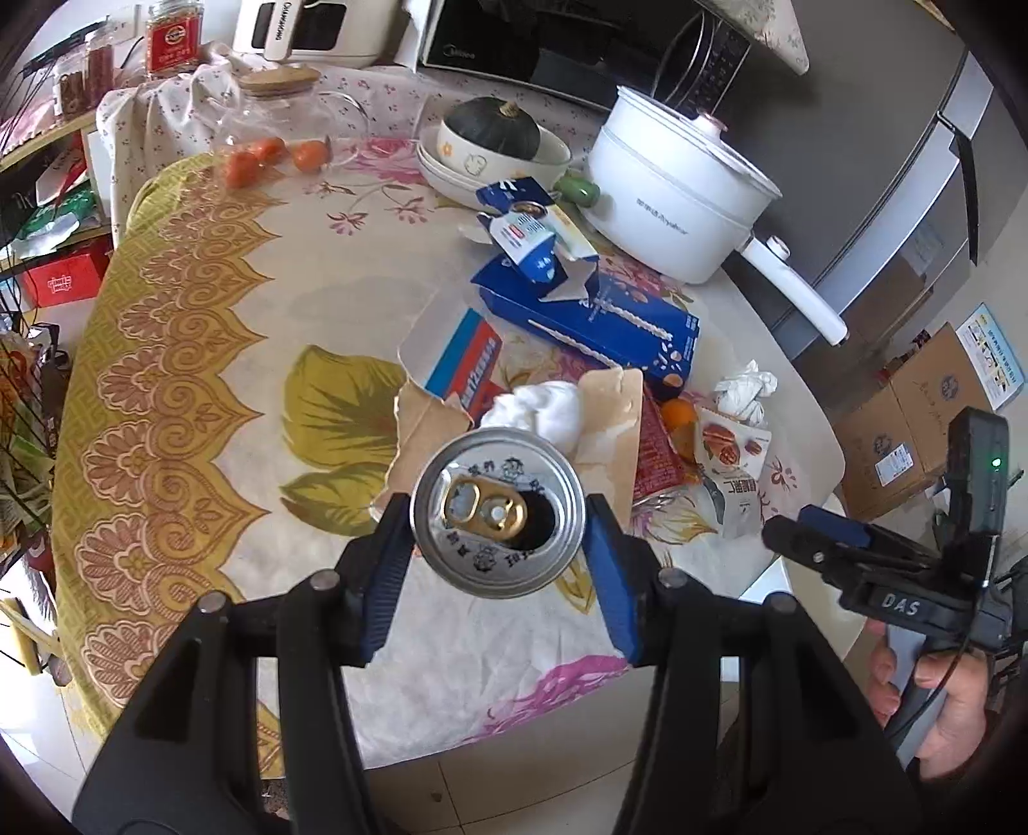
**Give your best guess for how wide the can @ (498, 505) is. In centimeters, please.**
About 4.7 centimeters.

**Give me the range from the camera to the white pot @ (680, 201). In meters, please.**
About 0.336 meters.

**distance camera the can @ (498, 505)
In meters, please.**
About 0.100 meters.

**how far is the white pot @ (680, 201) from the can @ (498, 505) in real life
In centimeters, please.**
About 38.2 centimeters.

